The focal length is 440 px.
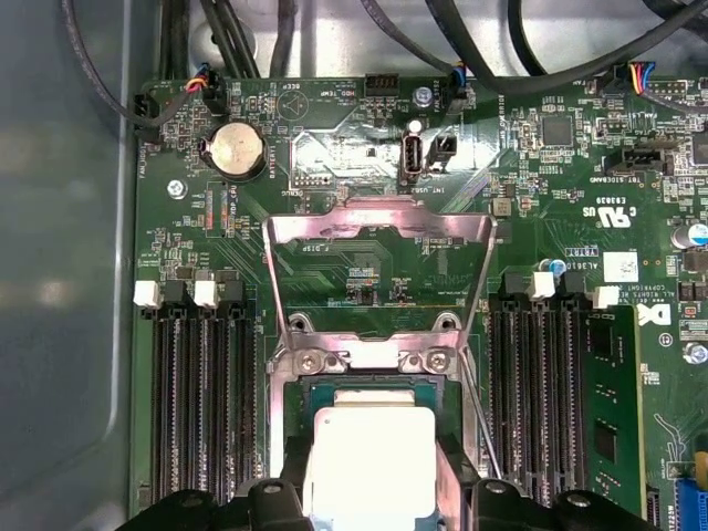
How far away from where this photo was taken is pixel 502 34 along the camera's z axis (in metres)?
0.18

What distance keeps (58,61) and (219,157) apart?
5.5 cm

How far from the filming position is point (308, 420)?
0.515 ft

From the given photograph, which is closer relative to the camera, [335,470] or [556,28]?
[335,470]

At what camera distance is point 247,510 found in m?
0.10

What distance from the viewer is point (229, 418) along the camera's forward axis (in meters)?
0.16

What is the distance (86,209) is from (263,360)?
7.8cm

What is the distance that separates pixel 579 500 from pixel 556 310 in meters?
0.07

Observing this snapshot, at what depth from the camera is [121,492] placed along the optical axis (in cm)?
15.8

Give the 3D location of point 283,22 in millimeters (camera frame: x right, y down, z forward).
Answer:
(-29, -106, 187)

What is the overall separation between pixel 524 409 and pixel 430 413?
36 millimetres

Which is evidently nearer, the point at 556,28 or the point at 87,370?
the point at 87,370

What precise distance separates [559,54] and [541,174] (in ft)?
0.19

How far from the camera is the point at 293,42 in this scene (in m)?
0.19

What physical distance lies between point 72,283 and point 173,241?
40mm

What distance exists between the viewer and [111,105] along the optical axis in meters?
0.14

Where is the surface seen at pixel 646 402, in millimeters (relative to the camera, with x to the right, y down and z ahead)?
(110, 49, 162)

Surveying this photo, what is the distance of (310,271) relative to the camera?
0.543ft

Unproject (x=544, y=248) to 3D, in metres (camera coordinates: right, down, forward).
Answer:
(0.073, -0.008, 0.166)

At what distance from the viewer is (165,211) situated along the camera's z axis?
0.17 metres

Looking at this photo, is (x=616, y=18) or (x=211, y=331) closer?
(x=211, y=331)
